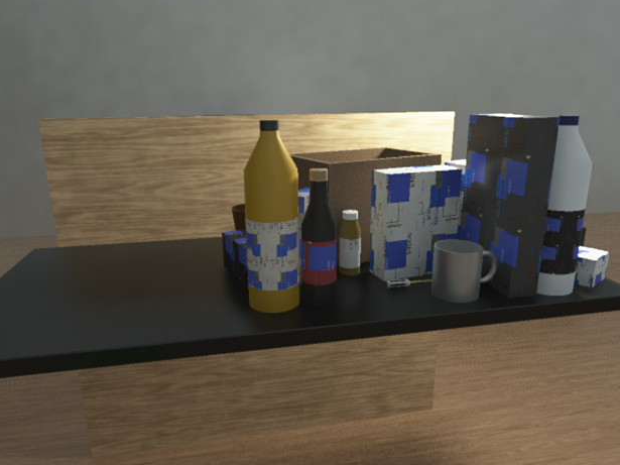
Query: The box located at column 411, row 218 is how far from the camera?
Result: 89.6 cm.
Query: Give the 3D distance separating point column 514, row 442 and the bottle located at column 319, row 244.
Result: 127.7 cm.
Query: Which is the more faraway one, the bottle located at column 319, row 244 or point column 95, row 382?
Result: Point column 95, row 382.
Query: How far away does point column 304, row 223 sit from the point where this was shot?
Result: 77.6 cm.
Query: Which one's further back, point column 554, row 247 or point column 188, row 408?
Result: Point column 188, row 408.
